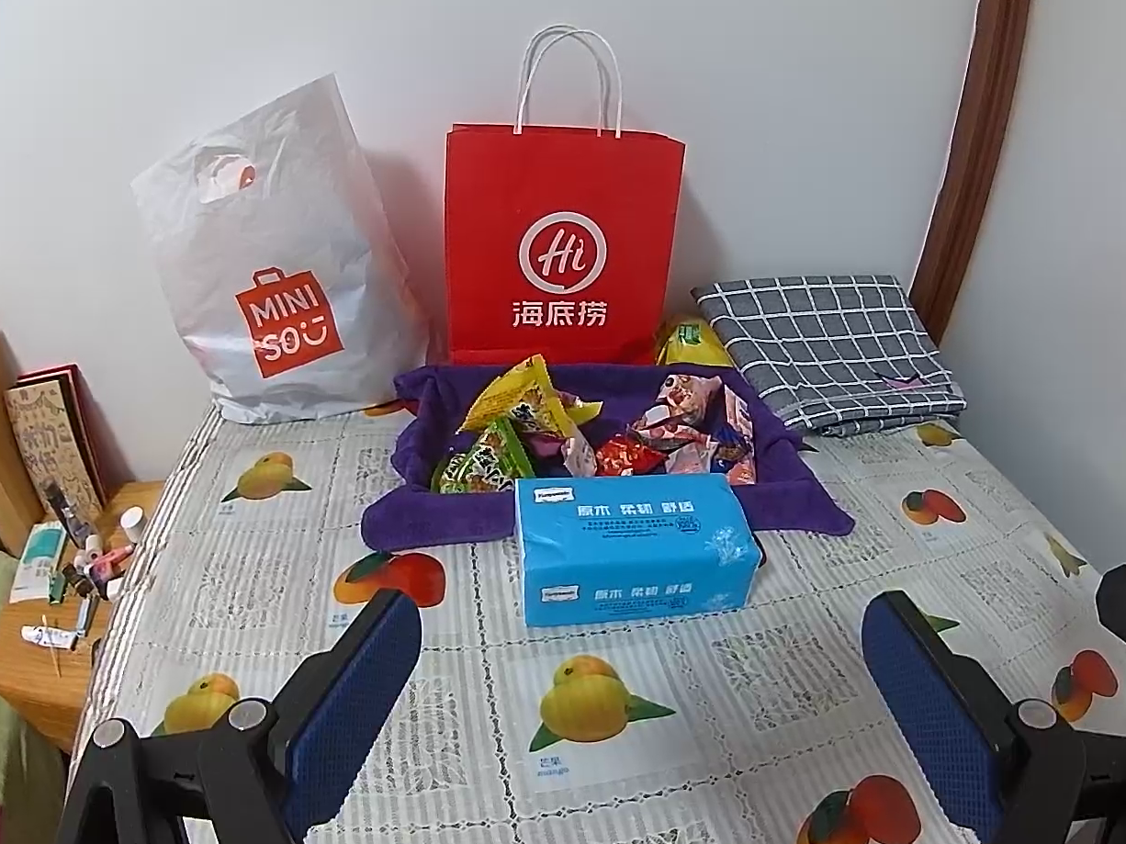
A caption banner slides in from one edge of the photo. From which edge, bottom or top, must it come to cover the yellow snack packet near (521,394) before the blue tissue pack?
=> Top
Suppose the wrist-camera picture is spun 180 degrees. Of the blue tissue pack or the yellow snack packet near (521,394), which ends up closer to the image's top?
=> The blue tissue pack
